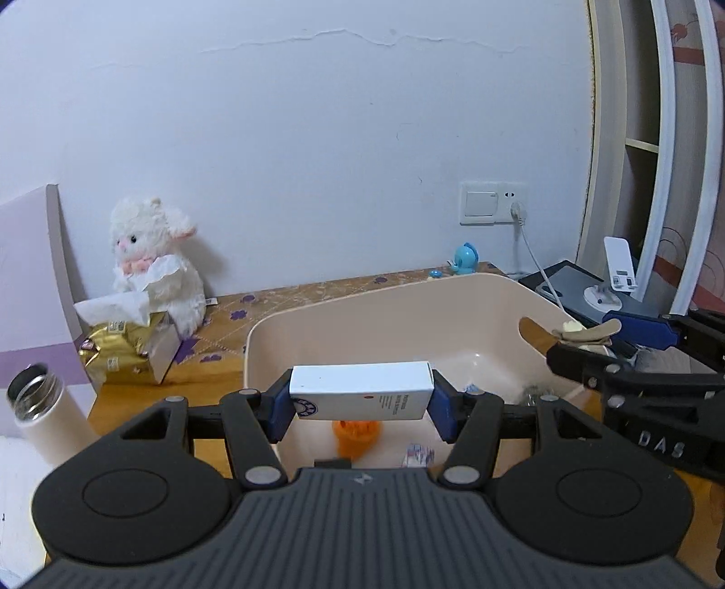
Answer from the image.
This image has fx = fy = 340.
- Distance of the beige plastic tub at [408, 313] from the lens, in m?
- 0.371 m
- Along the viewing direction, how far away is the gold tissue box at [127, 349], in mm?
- 368 mm
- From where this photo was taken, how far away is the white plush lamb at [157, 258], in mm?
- 432 mm
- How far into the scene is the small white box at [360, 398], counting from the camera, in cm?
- 12.6 cm
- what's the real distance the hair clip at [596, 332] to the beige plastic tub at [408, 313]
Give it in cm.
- 22.3 cm
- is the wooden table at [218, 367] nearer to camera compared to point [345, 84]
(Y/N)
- Y
